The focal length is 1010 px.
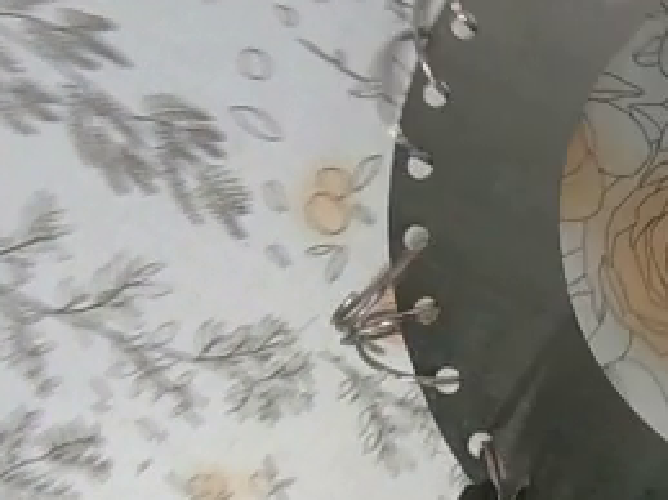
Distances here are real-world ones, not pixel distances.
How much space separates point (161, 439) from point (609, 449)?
105 millimetres

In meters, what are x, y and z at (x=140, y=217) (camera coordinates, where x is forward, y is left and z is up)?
(0.229, 0.040, 0.006)

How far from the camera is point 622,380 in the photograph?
187 millimetres

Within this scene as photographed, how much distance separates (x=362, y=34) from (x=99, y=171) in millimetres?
68

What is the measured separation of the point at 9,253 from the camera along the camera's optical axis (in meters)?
0.247

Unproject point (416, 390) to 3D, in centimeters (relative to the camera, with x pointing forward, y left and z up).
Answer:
(20.7, -1.7, -2.9)

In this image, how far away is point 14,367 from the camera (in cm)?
25.2

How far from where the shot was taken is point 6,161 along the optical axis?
242 mm

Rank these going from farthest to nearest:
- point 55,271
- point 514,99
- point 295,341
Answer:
point 55,271 → point 295,341 → point 514,99

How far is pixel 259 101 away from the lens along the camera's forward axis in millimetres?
212

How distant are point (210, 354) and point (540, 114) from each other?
0.296ft

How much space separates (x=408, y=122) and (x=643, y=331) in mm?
60

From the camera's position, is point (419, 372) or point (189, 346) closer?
point (419, 372)

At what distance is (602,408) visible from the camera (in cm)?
18.9

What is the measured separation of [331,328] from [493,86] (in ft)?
0.198

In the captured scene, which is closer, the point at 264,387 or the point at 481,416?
the point at 481,416

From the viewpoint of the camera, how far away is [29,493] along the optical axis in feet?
0.845

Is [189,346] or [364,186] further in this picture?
[189,346]

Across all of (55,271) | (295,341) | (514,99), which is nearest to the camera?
(514,99)

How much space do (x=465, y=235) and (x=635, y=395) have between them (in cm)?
4.5

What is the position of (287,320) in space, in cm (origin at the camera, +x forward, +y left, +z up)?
(21.8, 0.9, -1.5)

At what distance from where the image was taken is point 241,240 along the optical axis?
219mm

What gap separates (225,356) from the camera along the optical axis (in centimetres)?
22.6
